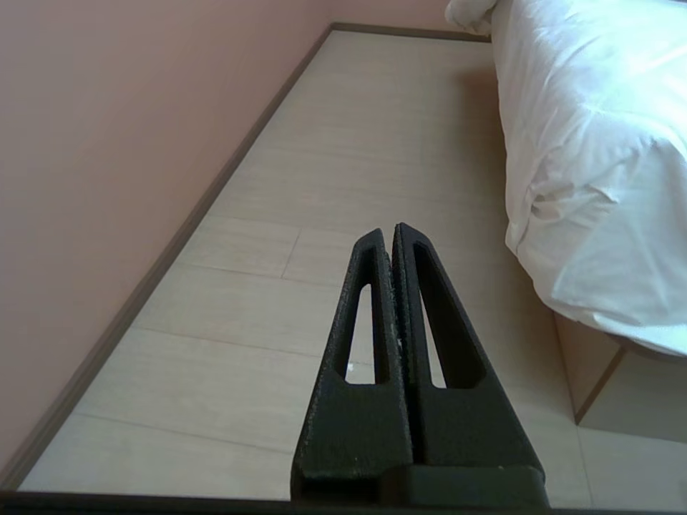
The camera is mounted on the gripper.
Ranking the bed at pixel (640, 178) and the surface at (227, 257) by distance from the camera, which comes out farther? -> The surface at (227, 257).
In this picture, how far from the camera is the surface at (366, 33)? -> Approx. 246.9 centimetres.
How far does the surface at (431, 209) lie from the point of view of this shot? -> Approx. 127.1 centimetres.
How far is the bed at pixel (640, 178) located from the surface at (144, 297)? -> Approx. 91.1 centimetres.
